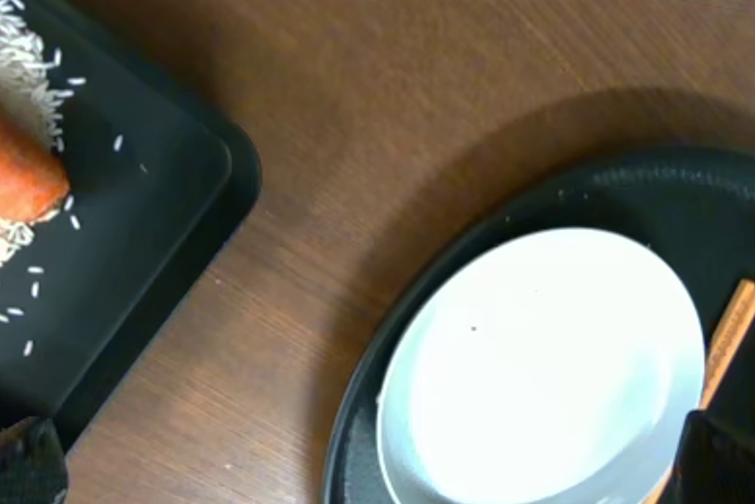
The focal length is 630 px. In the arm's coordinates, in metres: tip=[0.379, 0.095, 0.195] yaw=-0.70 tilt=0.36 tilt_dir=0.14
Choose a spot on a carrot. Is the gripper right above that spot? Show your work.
Carrot: pixel (4, 166)
Going straight down, the gripper lands at: (262, 217)
Error right in the picture ~ -0.095 m
Error up in the picture ~ 0.029 m
Picture right, in the arm's axes = (cos(yaw), sin(yaw)) = (cos(-0.70), sin(-0.70)) = (0.765, -0.644)
Picture up, in the arm's axes = (-sin(yaw), cos(yaw)) = (0.644, 0.765)
Move = error right * picture right + error up * picture up = -0.095 * (0.765, -0.644) + 0.029 * (0.644, 0.765) = (-0.054, 0.083) m
Target = tip + move = (0.379, 0.095) + (-0.054, 0.083) = (0.325, 0.178) m
Length of the move = sqrt((-0.054)**2 + 0.083**2) = 0.099 m
Lined up (within 0.02 m)? 0.099 >= 0.02, so no
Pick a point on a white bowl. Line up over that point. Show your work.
White bowl: pixel (543, 380)
Going straight down, the gripper lands at: (262, 217)
Error right in the picture ~ 0.148 m
Error up in the picture ~ -0.095 m
Picture right, in the arm's axes = (cos(yaw), sin(yaw)) = (cos(-0.70), sin(-0.70)) = (0.765, -0.644)
Picture up, in the arm's axes = (-sin(yaw), cos(yaw)) = (0.644, 0.765)
Move = error right * picture right + error up * picture up = 0.148 * (0.765, -0.644) + (-0.095) * (0.644, 0.765) = (0.052, -0.168) m
Target = tip + move = (0.379, 0.095) + (0.052, -0.168) = (0.431, -0.073) m
Length of the move = sqrt(0.052**2 + (-0.168)**2) = 0.176 m
Lined up before moving (within 0.02 m)? 0.176 >= 0.02, so no
